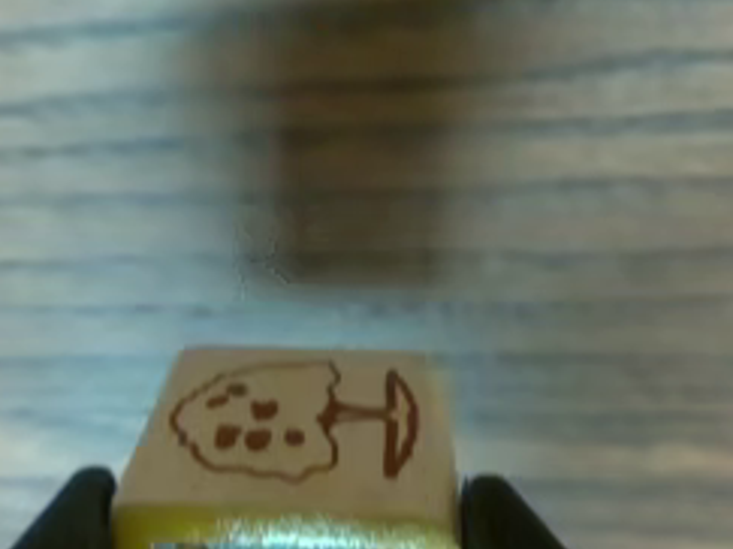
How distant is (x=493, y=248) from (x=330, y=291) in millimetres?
24

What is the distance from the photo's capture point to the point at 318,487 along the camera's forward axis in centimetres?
8.9

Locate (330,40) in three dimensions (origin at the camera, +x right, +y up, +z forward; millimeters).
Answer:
(-5, 30, 124)

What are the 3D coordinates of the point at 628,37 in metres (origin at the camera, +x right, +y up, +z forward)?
(0.033, 0.030, 0.124)

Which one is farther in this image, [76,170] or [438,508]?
[76,170]

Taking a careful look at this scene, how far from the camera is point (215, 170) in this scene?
0.132 m

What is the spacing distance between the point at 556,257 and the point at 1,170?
78 millimetres

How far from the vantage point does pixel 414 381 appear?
107mm

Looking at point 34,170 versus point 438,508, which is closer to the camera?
point 438,508

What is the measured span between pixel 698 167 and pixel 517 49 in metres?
0.029

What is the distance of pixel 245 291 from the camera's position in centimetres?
14.1

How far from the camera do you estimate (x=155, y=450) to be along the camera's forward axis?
0.094 meters

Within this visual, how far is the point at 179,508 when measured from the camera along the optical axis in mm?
87

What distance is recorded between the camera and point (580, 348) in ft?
0.473

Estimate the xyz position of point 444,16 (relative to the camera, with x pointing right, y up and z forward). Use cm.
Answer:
(1.0, 3.3, 12.3)

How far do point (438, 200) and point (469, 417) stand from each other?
0.035 meters

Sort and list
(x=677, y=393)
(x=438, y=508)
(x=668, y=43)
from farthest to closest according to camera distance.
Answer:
(x=677, y=393) > (x=668, y=43) > (x=438, y=508)

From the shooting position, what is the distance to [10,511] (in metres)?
0.159

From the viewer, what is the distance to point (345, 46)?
12.5 cm

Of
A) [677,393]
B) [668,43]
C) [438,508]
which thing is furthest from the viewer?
[677,393]

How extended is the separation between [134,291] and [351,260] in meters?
0.032

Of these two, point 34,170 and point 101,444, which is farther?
point 101,444
